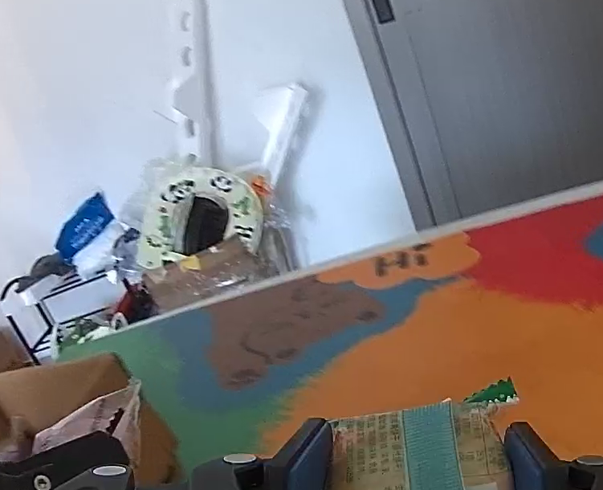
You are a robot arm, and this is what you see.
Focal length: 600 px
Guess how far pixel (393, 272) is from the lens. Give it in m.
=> roughly 0.55 m
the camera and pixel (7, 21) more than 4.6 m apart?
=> no
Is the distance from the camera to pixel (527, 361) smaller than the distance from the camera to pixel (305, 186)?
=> yes
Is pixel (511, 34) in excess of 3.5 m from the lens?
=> no
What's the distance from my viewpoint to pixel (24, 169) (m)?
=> roughly 2.19 m
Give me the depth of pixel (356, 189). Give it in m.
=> roughly 2.03 m
